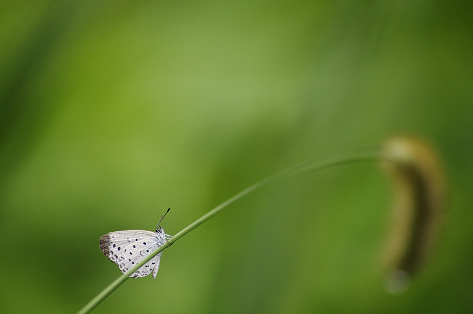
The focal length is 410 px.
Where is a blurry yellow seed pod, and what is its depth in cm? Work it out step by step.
Pixel: (412, 208)
Edges: (402, 291), (416, 139)
Span in pixels = √((416 - 402)² + (291 - 139)²) = 153 px
Physical span ≈ 3.7 cm
Distance = focal length · physical span / span in pixels = 410 · 3.7 / 153 = 9.9 cm
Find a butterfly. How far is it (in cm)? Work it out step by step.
Pixel: (134, 249)
Edges: (100, 249), (171, 237)
Span in pixels = √((171 - 100)² + (249 - 237)²) = 72 px
Physical span ≈ 1.4 cm
Distance = focal length · physical span / span in pixels = 410 · 1.4 / 72 = 8.0 cm
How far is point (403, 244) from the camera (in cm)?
10.0
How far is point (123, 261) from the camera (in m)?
0.080
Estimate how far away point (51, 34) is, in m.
0.094
